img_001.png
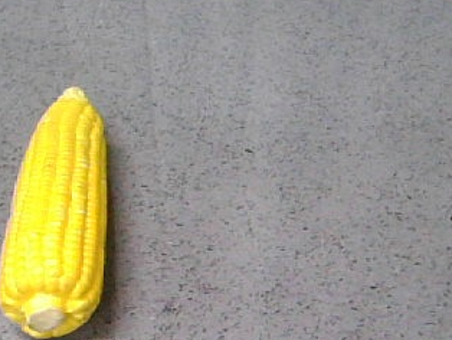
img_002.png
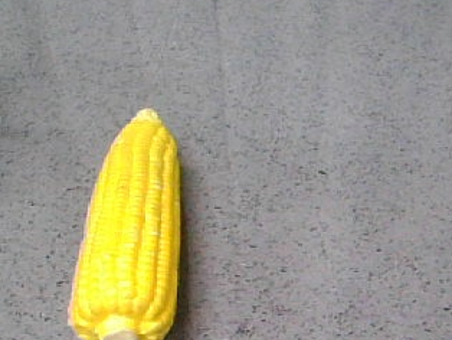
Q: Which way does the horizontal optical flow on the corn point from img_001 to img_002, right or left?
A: right
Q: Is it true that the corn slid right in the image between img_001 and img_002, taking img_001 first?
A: yes
